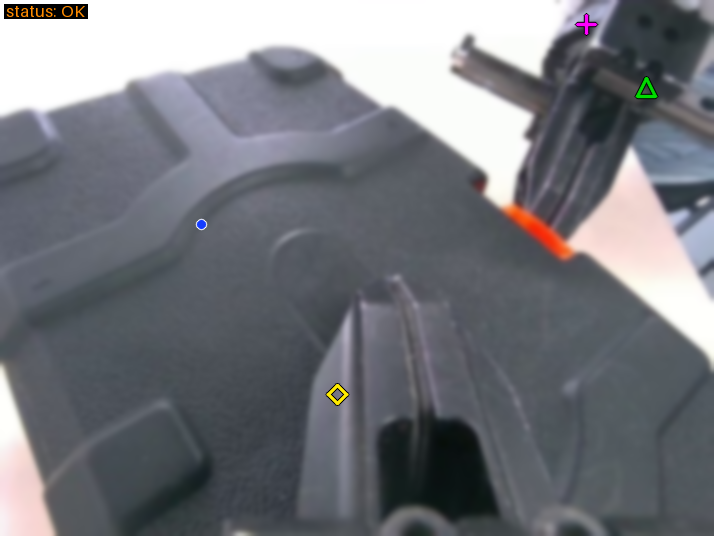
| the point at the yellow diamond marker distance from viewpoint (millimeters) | 61 |
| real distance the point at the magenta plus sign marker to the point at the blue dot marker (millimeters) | 151 |
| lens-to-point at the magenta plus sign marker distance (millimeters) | 156 |
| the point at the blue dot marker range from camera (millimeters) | 114 |
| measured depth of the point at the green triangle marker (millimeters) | 144 |
